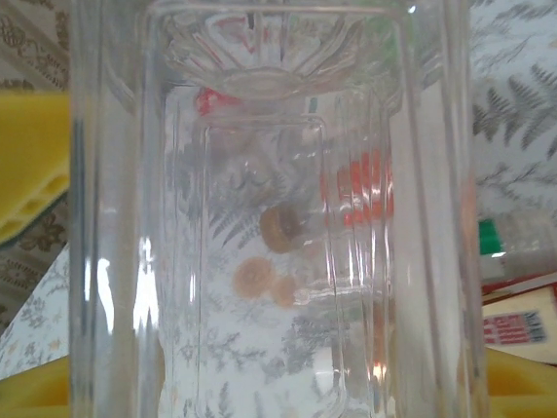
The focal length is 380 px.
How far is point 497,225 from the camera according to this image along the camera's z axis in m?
0.221

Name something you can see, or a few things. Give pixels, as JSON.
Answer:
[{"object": "clear bottle", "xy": [274, 212]}]

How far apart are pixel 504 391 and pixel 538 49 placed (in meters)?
0.362

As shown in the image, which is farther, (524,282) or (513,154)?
(513,154)

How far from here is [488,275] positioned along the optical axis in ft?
0.705

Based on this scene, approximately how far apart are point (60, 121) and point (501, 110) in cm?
32.6

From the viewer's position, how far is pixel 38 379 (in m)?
0.068

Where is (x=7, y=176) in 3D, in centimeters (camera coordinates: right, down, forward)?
(-8.9, -1.1, 12.3)

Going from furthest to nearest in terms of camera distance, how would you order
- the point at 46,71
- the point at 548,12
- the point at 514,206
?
1. the point at 46,71
2. the point at 548,12
3. the point at 514,206

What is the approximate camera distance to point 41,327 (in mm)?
481

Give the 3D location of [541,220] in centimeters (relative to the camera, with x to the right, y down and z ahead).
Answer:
(14.7, 0.6, 21.1)

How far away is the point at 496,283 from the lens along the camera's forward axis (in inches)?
8.06

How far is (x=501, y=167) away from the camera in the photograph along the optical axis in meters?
0.289

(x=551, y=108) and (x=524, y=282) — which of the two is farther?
(x=551, y=108)

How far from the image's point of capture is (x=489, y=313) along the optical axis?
18.3cm

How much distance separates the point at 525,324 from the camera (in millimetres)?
173

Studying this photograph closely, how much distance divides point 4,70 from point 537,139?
0.641 metres

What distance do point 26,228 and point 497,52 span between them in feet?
1.295
